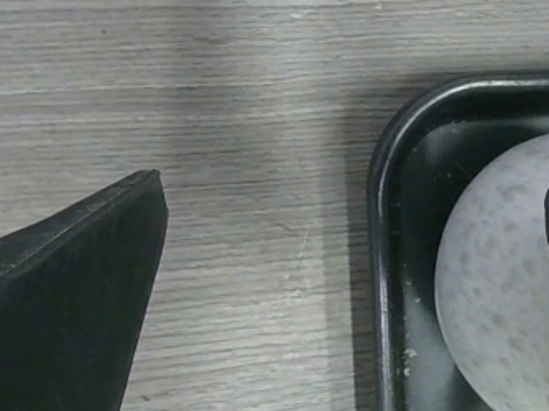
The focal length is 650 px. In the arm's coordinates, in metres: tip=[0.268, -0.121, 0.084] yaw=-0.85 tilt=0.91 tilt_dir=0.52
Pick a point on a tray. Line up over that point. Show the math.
Tray: pixel (380, 212)
Spot straight below the gripper: (305, 163)
Gap right in the image ≈ 0.020 m
Gap up in the image ≈ -0.014 m
Image right, in the arm's axes = (cos(yaw), sin(yaw)) = (cos(-0.85), sin(-0.85)) = (0.660, -0.751)
Image up, in the arm's axes = (-sin(yaw), cos(yaw)) = (0.751, 0.660)
Move = gap right * image right + gap up * image up = 0.020 * (0.660, -0.751) + (-0.014) * (0.751, 0.660) = (0.003, -0.024) m
Goal = tip + move = (0.268, -0.121) + (0.003, -0.024) = (0.271, -0.145) m
Length of the move = sqrt(0.003^2 + (-0.024)^2) = 0.024 m
Lined up before moving (within 0.02 m)? 0.024 >= 0.02, so no
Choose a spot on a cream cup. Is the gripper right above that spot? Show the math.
Cream cup: pixel (512, 260)
Spot straight below the gripper: (305, 163)
Gap right in the image ≈ 0.042 m
Gap up in the image ≈ -0.020 m
Image right, in the arm's axes = (cos(yaw), sin(yaw)) = (cos(-0.85), sin(-0.85)) = (0.660, -0.751)
Image up, in the arm's axes = (-sin(yaw), cos(yaw)) = (0.751, 0.660)
Move = gap right * image right + gap up * image up = 0.042 * (0.660, -0.751) + (-0.020) * (0.751, 0.660) = (0.013, -0.045) m
Goal = tip + move = (0.268, -0.121) + (0.013, -0.045) = (0.281, -0.166) m
Length of the move = sqrt(0.013^2 + (-0.045)^2) = 0.047 m
Lined up (within 0.02 m)? 0.047 >= 0.02, so no
